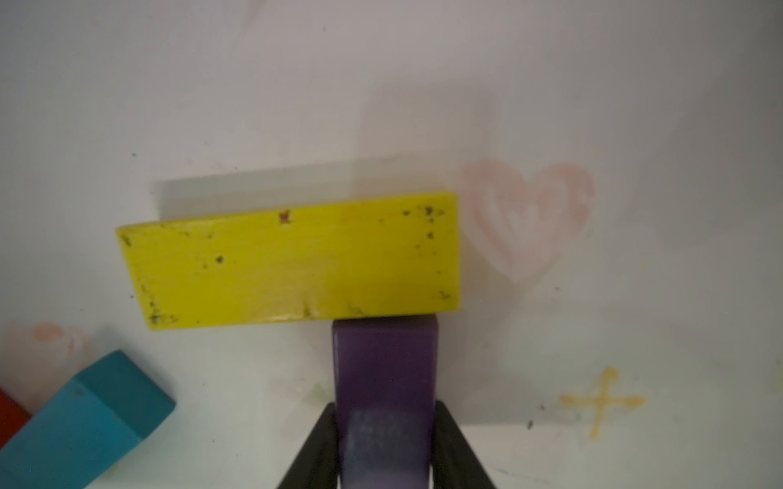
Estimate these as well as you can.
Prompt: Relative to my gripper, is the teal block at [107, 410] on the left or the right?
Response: left

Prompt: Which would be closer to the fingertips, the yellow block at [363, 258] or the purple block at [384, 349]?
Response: purple block

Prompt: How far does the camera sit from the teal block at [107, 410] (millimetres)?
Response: 92

